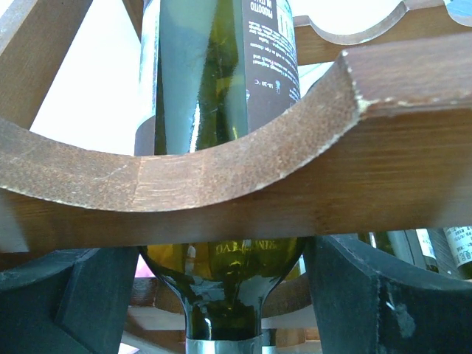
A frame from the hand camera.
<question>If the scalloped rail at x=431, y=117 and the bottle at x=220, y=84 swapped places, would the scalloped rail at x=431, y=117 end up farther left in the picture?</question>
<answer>yes</answer>
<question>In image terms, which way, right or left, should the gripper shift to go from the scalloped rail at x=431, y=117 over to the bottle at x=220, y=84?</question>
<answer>left</answer>
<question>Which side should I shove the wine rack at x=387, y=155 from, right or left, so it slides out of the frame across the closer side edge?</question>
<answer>left</answer>
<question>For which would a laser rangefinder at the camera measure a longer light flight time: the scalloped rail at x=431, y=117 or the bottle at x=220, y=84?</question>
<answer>the bottle</answer>
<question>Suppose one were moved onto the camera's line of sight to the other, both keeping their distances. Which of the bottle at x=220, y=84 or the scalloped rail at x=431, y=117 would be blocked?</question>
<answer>the bottle</answer>
